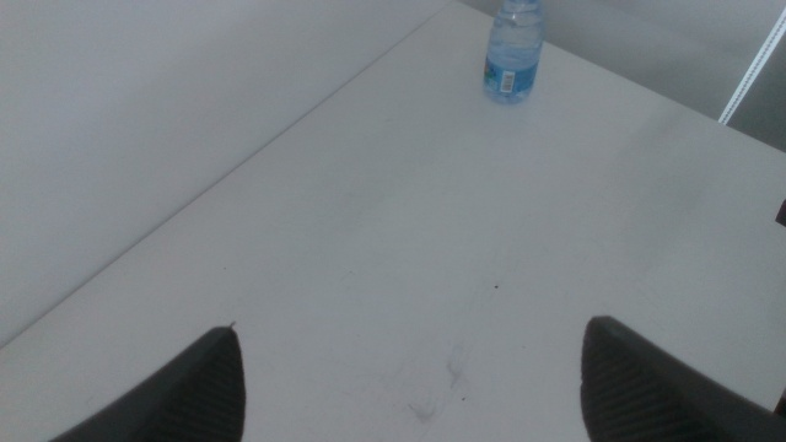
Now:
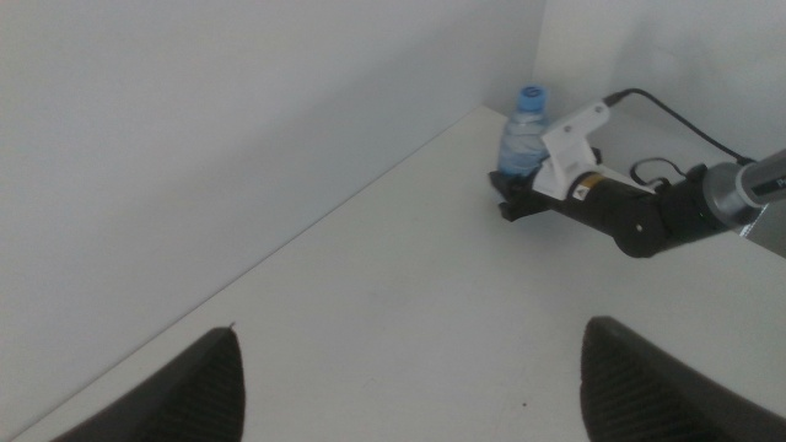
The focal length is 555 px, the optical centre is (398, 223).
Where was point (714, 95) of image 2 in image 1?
out of view
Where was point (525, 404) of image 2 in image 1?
[497, 286]
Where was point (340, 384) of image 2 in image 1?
[320, 277]
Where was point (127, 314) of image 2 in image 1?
[105, 220]
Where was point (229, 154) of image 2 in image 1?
[189, 51]
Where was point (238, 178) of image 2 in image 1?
[202, 78]
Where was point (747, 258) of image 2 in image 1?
[718, 139]
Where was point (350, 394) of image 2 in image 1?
[330, 286]
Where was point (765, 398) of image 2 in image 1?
[729, 269]
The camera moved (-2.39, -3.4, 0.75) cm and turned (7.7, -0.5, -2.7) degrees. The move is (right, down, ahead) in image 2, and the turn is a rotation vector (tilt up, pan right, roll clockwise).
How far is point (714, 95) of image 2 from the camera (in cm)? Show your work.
Match in image 1: out of view, so can't triangulate
Depth by eye ≈ 77.3 cm
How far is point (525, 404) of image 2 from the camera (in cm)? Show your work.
Match in image 1: (497, 286)
Lens distortion: small
With the camera's turn undone = (497, 286) rotated by (-7.7, 0.5, 2.7) degrees = (500, 368)
Disparity in y = 368 - 404 = -36 px
Pixels from centre = 368 - 223 = 145 px
Depth = (focal length * move down - pixels from centre * move ahead) / disparity = (555 * (-3.4) - 145 * 0.75) / (-36) = (-1887 - 108.75) / (-36) = -1995.75 / (-36) = 55.4 cm
